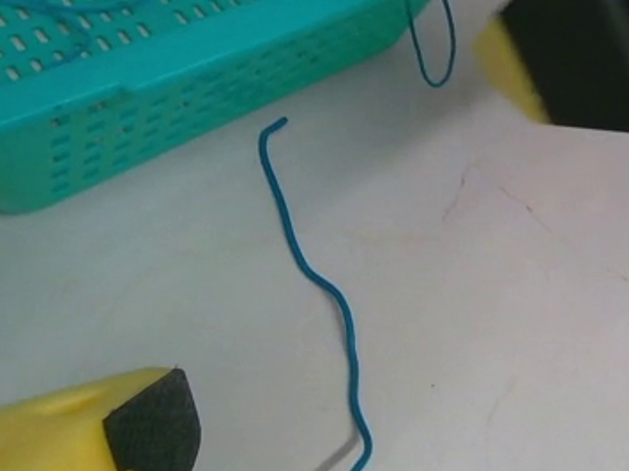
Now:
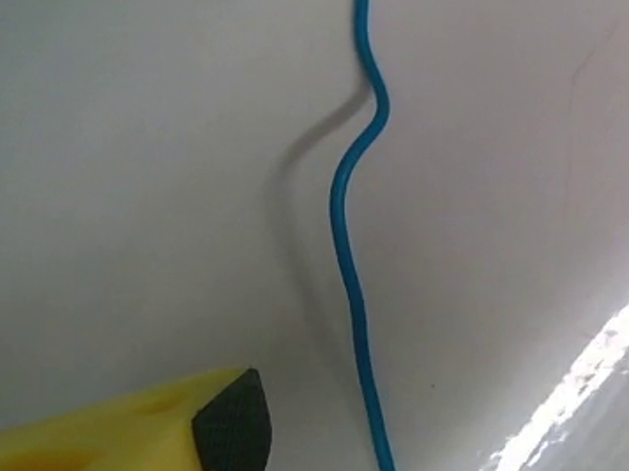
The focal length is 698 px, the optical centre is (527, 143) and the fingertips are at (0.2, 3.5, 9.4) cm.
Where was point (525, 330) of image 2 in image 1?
out of view
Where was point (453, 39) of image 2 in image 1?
[411, 398]
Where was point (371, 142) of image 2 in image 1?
[362, 467]
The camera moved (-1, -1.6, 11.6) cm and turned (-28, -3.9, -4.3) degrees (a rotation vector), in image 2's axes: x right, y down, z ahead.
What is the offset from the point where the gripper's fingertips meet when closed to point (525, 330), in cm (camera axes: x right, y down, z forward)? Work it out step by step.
In image 1: out of view, so can't triangulate
Depth by eye ≈ 16.1 cm
Right of the camera = (x - centre x) × depth / focal length = (525 - 527) × 16.1 / 698 = 0.0 cm
Down from the camera = (y - centre y) × depth / focal length = (330 - 143) × 16.1 / 698 = 4.3 cm
Offset = (right, down, depth) - fingertips = (0.0, 4.3, 16.1) - (0.2, 3.5, 9.4) = (-0.2, 0.8, 6.7) cm
If I closed now, would that point be between the fingertips? no
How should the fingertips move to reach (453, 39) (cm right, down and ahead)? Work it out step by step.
In image 1: (411, 398)
Lens distortion: small
With the camera's turn undone = (411, 398) rotated by (28, 3.9, 4.3) degrees = (460, 38)
Parallax in x = 460 - 453 = 7 px, too small to triangulate
Depth by eye ≈ 16.5 cm
Right of the camera = (x - centre x) × depth / focal length = (453 - 527) × 16.5 / 698 = -1.7 cm
Down from the camera = (y - centre y) × depth / focal length = (39 - 143) × 16.5 / 698 = -2.5 cm
Offset = (right, down, depth) - fingertips = (-1.7, -2.5, 16.5) - (0.2, 3.5, 9.4) = (-1.9, -6.0, 7.1) cm
If I closed now, would that point be between the fingertips? no
